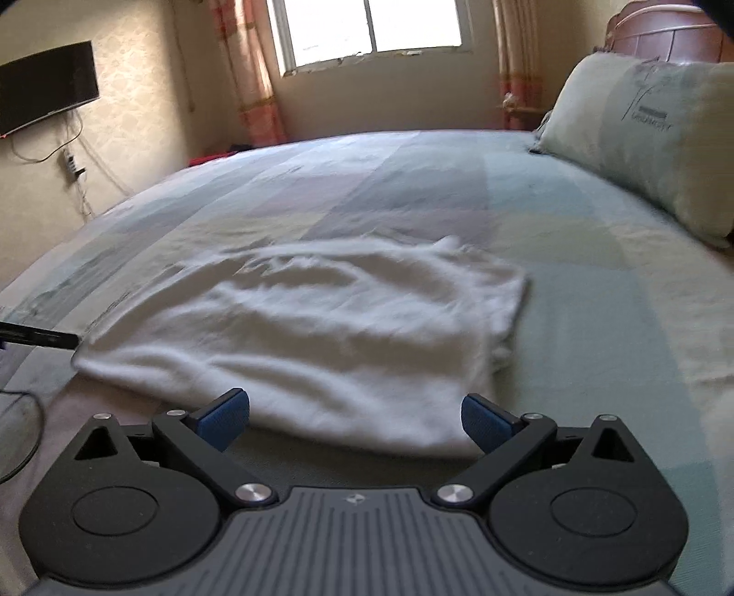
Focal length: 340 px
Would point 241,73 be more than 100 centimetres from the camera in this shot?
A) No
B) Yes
B) Yes
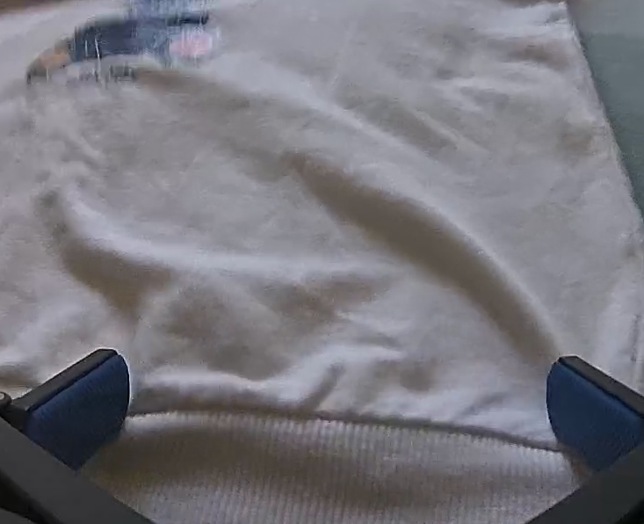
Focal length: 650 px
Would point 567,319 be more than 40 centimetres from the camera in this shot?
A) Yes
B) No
B) No
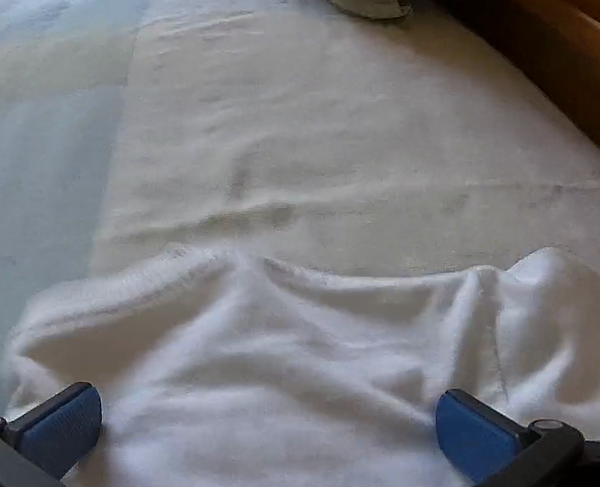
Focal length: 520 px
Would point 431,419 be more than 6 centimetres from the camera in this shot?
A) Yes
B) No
A) Yes
